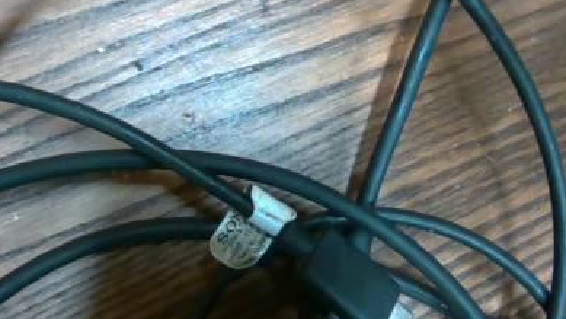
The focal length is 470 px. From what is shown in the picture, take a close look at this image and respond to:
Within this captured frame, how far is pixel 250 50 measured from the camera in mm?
107

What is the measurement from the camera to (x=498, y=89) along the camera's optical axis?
0.385 feet

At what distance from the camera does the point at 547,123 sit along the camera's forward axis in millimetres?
113

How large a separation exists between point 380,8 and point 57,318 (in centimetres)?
9.8

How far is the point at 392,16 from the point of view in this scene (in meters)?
0.114

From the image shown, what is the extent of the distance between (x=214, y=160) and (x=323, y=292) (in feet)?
0.104

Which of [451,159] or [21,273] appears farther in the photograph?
[451,159]

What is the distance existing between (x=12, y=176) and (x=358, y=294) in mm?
70

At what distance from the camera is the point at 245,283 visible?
0.102m

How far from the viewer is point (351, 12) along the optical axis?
11.2 centimetres

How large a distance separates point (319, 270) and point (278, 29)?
2.18 inches

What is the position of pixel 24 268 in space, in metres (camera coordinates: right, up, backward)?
(-0.051, -0.021, -0.093)

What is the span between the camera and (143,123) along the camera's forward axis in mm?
101

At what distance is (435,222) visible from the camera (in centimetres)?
10.6

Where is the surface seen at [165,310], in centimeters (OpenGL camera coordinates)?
(-2.5, -3.2, -9.8)

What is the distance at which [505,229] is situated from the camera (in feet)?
0.374

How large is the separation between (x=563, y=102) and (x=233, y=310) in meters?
0.098

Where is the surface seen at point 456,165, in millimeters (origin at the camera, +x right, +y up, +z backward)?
(42, -1, -113)
